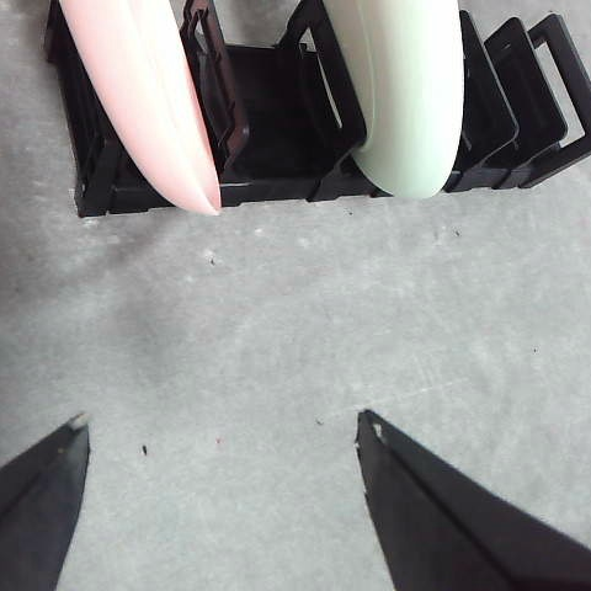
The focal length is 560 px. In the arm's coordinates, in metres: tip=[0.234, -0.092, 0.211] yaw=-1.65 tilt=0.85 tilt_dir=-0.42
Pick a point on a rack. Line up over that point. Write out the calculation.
Rack: pixel (265, 123)
Where the gripper would land: (97, 501)
Offset right in the image ≈ 0.089 m
Offset up in the image ≈ 0.247 m
Image right, in the arm's axes = (cos(yaw), sin(yaw)) = (cos(-1.65), sin(-1.65)) = (-0.079, -0.997)
Image up, in the arm's axes = (-sin(yaw), cos(yaw)) = (0.997, -0.079)
Move = offset right * image right + offset up * image up = 0.089 * (-0.079, -0.997) + 0.247 * (0.997, -0.079) = (0.239, -0.108) m
Target = tip + move = (0.234, -0.092) + (0.239, -0.108) = (0.473, -0.200) m
Distance to move = sqrt(0.239^2 + (-0.108)^2) = 0.262 m
Lined up before the move (within 0.02 m)? 0.262 >= 0.02, so no
